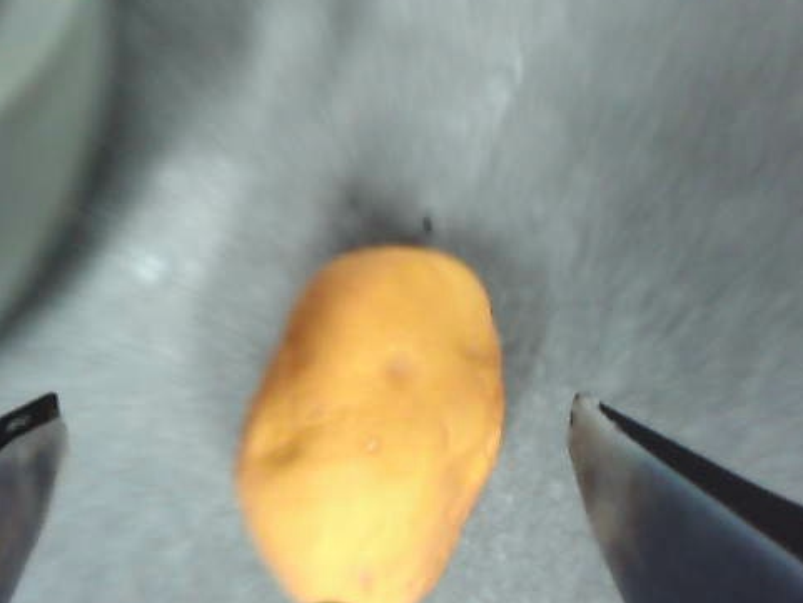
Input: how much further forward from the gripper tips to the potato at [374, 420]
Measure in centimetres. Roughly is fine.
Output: Approximately 4 centimetres.
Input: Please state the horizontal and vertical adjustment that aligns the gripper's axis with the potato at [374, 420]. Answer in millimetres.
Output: Move the gripper 13 millimetres to the right and 24 millimetres down.
